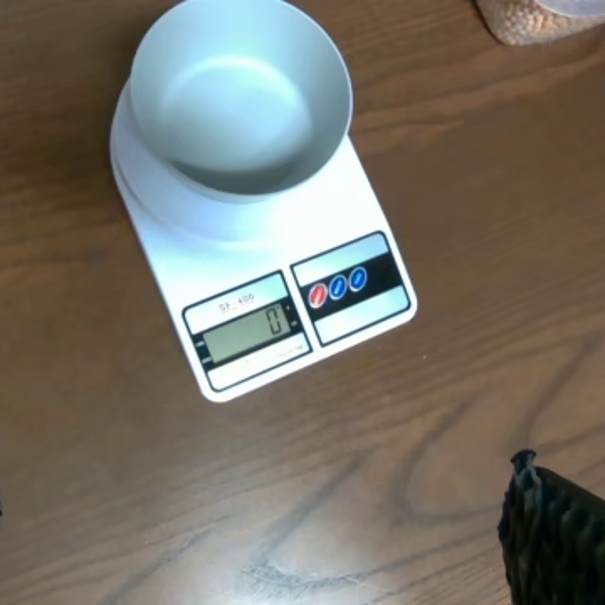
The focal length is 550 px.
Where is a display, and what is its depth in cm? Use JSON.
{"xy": [261, 326], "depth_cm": 33.8}
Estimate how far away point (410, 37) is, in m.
0.408
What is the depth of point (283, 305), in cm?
34.2
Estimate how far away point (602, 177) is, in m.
0.414
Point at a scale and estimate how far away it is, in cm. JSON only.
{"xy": [279, 274], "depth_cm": 34.3}
